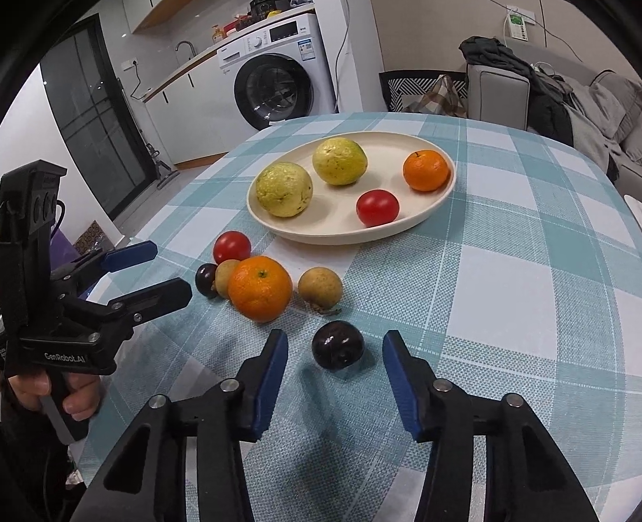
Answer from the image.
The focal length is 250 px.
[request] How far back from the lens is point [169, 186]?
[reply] 185.7cm
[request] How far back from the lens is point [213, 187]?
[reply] 34.3cm
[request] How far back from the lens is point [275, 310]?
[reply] 14.3cm
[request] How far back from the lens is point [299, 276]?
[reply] 18.1cm
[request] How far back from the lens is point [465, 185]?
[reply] 21.2cm
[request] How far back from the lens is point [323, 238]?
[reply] 16.4cm
